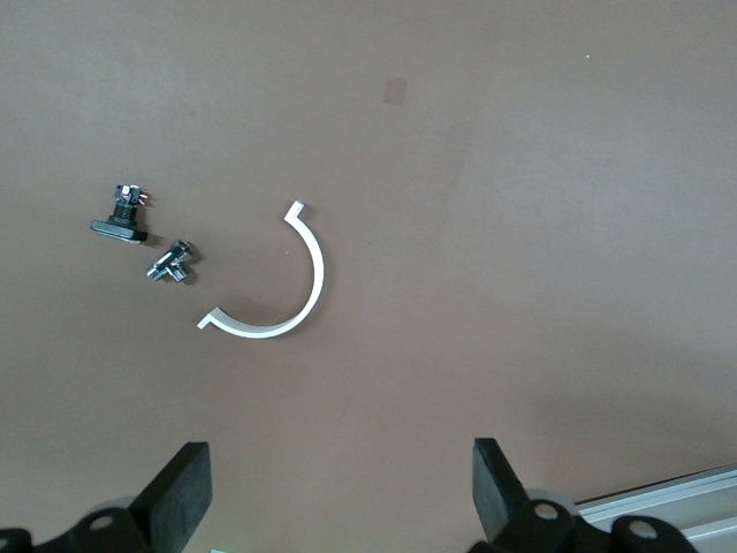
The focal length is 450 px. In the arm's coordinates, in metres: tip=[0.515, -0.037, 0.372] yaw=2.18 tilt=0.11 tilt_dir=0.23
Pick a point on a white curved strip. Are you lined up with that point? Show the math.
White curved strip: pixel (219, 317)
Spot straight below the gripper: (375, 274)
Offset right in the image ≈ -0.192 m
Offset up in the image ≈ -0.048 m
Image right, in the arm's axes = (cos(yaw), sin(yaw)) = (cos(2.18), sin(2.18)) = (-0.572, 0.820)
Image up, in the arm's axes = (-sin(yaw), cos(yaw)) = (-0.820, -0.572)
Move = offset right × image right + offset up × image up = -0.192 × (-0.572, 0.820) + (-0.048) × (-0.820, -0.572) = (0.149, -0.130) m
New position = tip + move = (0.515, -0.037) + (0.149, -0.130) = (0.664, -0.167) m
Distance to move = √(0.149² + (-0.130)²) = 0.198 m
Lined up (within 0.02 m)? 0.198 ≥ 0.02, so no
